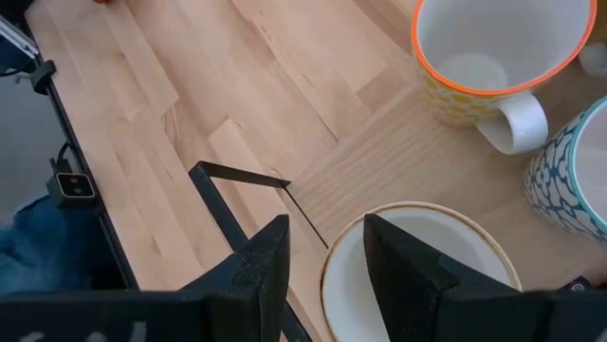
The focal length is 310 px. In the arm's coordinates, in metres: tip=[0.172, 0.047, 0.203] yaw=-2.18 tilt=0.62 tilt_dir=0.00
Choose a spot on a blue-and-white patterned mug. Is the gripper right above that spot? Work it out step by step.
Blue-and-white patterned mug: pixel (565, 175)
Going straight down, the gripper lands at: (394, 220)
Error right in the image ≈ 0.096 m
Error up in the image ≈ 0.023 m
Image right, in the arm's axes = (cos(yaw), sin(yaw)) = (cos(-2.18), sin(-2.18)) = (-0.572, -0.820)
Image up, in the arm's axes = (-sin(yaw), cos(yaw)) = (0.820, -0.572)
Move = error right × image right + error up × image up = 0.096 × (-0.572, -0.820) + 0.023 × (0.820, -0.572) = (-0.036, -0.092) m
New position = tip + move = (0.172, 0.047) + (-0.036, -0.092) = (0.136, -0.045) m
Distance to move = √((-0.036)² + (-0.092)²) = 0.099 m
Lined up (within 0.02 m)? 0.099 ≥ 0.02, so no
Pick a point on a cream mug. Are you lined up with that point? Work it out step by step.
Cream mug: pixel (437, 224)
Going straight down, the gripper lands at: (394, 220)
Error right in the image ≈ 0.037 m
Error up in the image ≈ 0.000 m
Image right, in the arm's axes = (cos(yaw), sin(yaw)) = (cos(-2.18), sin(-2.18)) = (-0.572, -0.820)
Image up, in the arm's axes = (-sin(yaw), cos(yaw)) = (0.820, -0.572)
Move = error right × image right + error up × image up = 0.037 × (-0.572, -0.820) + 0.000 × (0.820, -0.572) = (-0.021, -0.030) m
New position = tip + move = (0.172, 0.047) + (-0.021, -0.030) = (0.151, 0.017) m
Distance to move = √((-0.021)² + (-0.030)²) = 0.037 m
Lined up (within 0.02 m)? 0.037 ≥ 0.02, so no
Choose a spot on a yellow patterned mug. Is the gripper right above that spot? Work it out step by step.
Yellow patterned mug: pixel (494, 46)
Going straight down, the gripper lands at: (394, 220)
Error right in the image ≈ 0.088 m
Error up in the image ≈ 0.136 m
Image right, in the arm's axes = (cos(yaw), sin(yaw)) = (cos(-2.18), sin(-2.18)) = (-0.572, -0.820)
Image up, in the arm's axes = (-sin(yaw), cos(yaw)) = (0.820, -0.572)
Move = error right × image right + error up × image up = 0.088 × (-0.572, -0.820) + 0.136 × (0.820, -0.572) = (0.061, -0.150) m
New position = tip + move = (0.172, 0.047) + (0.061, -0.150) = (0.233, -0.103) m
Distance to move = √(0.061² + (-0.150)²) = 0.162 m
Lined up (within 0.02 m)? 0.162 ≥ 0.02, so no
